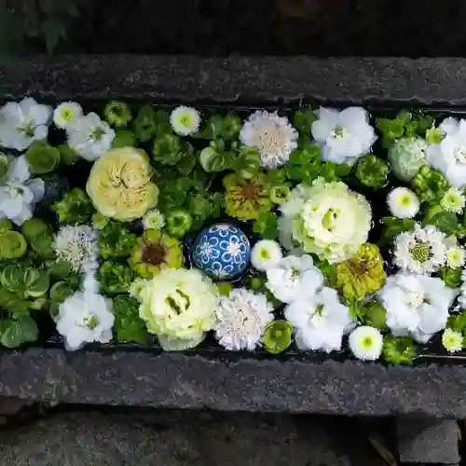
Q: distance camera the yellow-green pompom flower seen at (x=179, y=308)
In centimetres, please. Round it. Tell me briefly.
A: Somewhere near 108 cm.
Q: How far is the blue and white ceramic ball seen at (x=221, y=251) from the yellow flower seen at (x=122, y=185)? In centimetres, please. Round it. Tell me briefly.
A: About 11 cm apart.
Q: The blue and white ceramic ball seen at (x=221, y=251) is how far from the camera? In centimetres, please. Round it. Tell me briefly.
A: About 110 cm from the camera.
